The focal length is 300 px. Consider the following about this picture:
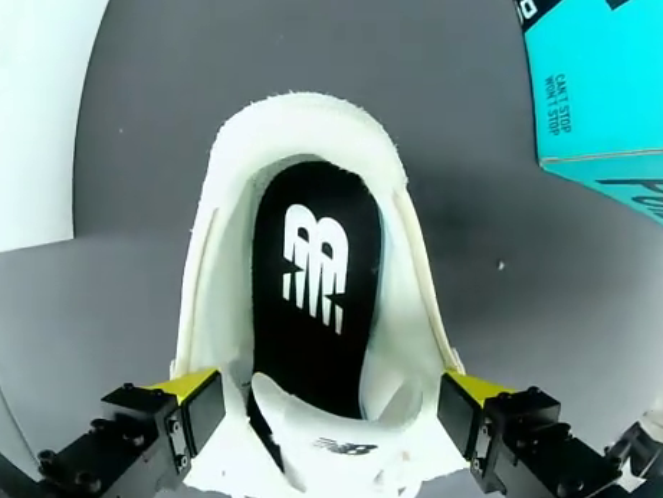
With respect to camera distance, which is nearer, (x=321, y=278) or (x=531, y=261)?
(x=321, y=278)

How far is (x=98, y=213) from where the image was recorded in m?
0.160

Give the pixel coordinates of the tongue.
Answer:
(338, 451)

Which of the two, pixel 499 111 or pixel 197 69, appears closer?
pixel 197 69

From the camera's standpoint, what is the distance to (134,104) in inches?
6.04

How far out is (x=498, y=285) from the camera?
19.7cm

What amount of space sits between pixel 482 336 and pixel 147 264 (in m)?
0.239

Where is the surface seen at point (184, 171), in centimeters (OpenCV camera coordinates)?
(-8.8, -4.7, 16.5)

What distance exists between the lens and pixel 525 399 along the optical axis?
0.220 ft

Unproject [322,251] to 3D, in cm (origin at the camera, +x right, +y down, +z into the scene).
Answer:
(-0.4, 0.1, 13.5)

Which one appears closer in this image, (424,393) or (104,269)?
(424,393)

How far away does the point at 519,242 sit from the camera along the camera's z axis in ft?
0.641

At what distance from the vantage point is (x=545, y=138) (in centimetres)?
17.4

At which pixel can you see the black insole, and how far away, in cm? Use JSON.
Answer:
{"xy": [318, 290], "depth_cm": 13.8}

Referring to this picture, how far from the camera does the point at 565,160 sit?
0.517 ft

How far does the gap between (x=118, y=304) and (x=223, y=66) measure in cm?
17.0

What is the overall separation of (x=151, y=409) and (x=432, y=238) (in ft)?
0.573

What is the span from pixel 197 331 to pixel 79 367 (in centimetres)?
18.2

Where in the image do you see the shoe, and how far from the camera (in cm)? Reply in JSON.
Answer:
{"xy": [217, 231], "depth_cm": 9.7}

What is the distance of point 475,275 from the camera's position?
7.64 inches
